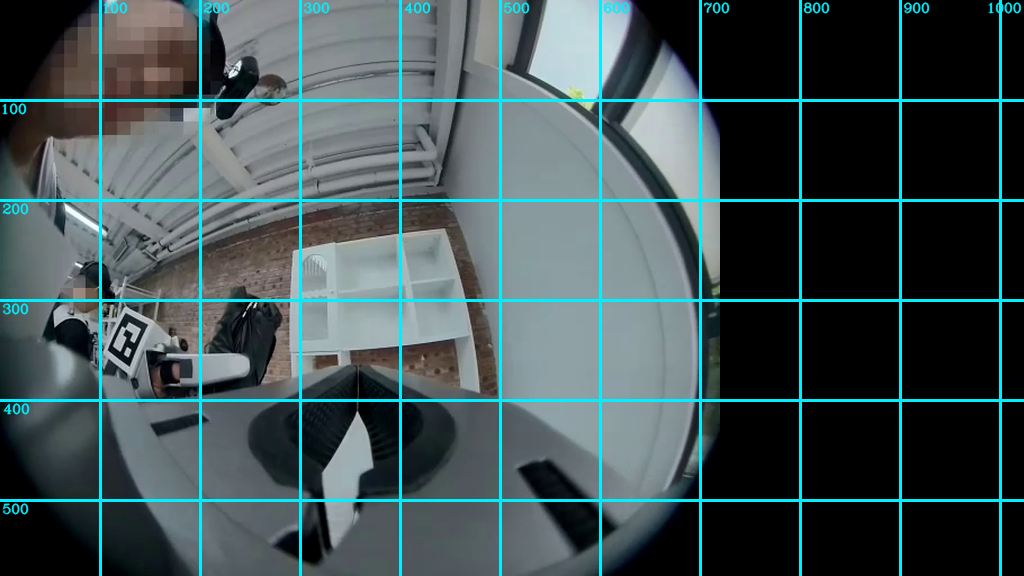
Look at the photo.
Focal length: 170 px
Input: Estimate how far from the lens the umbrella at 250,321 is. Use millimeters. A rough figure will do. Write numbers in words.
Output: One hundred seventy-eight millimetres
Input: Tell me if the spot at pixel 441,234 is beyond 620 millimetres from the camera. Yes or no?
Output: Yes
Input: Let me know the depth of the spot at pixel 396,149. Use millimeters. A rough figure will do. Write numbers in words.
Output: One thousand two hundred ninety-nine millimetres
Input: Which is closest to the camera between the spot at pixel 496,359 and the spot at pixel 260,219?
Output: The spot at pixel 496,359
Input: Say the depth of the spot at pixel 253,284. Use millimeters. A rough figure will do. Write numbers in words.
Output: One thousand four hundred eighteen millimetres
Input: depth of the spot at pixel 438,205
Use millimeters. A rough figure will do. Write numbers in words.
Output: One thousand three hundred eighty-two millimetres
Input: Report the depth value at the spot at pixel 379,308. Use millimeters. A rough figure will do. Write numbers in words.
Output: One thousand ninety-four millimetres
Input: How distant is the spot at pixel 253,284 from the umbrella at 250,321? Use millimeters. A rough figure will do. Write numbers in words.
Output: One thousand five hundred thirteen millimetres
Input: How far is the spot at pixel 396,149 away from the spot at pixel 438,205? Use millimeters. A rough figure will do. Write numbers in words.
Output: Six hundred forty-nine millimetres
